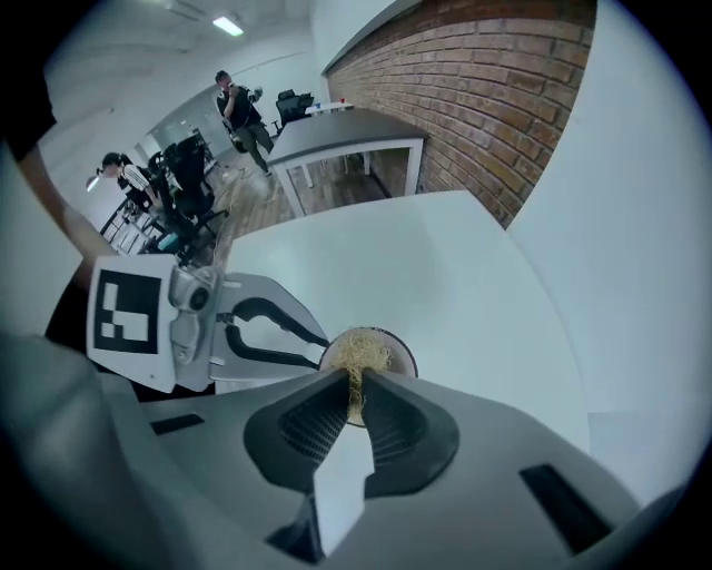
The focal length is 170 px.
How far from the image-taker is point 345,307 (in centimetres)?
24.5

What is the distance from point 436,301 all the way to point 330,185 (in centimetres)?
188.4

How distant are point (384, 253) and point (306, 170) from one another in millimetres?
1964

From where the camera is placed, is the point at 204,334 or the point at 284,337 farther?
the point at 284,337

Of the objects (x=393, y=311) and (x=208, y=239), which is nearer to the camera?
(x=393, y=311)

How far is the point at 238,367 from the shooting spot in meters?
0.116

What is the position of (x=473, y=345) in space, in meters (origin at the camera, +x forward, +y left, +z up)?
(0.202, -0.165, -0.087)

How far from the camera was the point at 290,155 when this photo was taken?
594 millimetres

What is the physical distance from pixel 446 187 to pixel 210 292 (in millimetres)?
913

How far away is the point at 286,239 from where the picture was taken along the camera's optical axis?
12.54 inches

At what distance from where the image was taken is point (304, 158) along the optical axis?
62.2 centimetres

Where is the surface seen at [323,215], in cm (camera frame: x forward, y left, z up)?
(34.2, 7.2, 14.7)

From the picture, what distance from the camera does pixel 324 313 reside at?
0.799 feet

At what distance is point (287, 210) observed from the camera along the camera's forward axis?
158.0 centimetres

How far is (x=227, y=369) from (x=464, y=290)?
1.030ft

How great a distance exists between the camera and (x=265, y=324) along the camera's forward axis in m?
0.242

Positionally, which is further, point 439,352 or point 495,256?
point 495,256
